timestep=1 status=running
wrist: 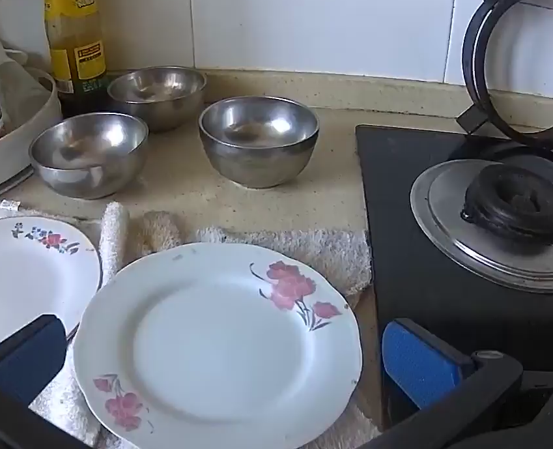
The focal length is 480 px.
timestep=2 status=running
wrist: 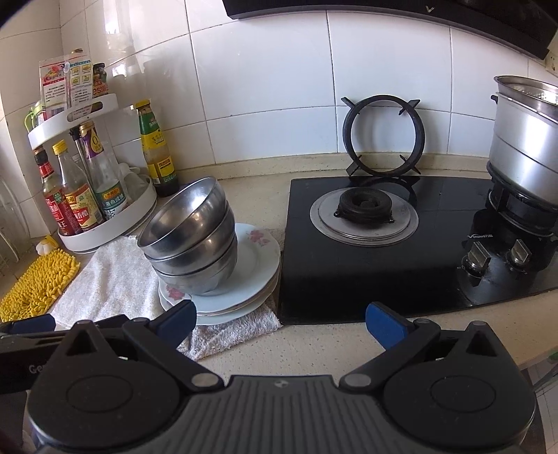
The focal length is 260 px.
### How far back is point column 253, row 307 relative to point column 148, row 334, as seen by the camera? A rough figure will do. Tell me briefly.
About 0.23 metres further away.

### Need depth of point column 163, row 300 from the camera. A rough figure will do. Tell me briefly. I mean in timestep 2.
Estimated at 0.32 metres.

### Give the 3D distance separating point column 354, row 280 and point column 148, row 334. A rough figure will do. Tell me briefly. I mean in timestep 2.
0.31 metres

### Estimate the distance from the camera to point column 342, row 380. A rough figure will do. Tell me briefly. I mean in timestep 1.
About 0.27 metres.

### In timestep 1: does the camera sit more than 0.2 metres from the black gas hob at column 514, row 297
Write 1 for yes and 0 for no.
1

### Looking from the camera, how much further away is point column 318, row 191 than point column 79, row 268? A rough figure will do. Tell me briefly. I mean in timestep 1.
0.12 metres farther.

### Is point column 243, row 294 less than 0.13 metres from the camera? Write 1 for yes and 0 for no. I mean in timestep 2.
0

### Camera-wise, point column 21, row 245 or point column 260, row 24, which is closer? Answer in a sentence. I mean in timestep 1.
The nearer one is point column 21, row 245.

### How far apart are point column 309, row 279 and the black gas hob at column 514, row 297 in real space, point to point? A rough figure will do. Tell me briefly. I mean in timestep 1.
Approximately 0.16 metres.

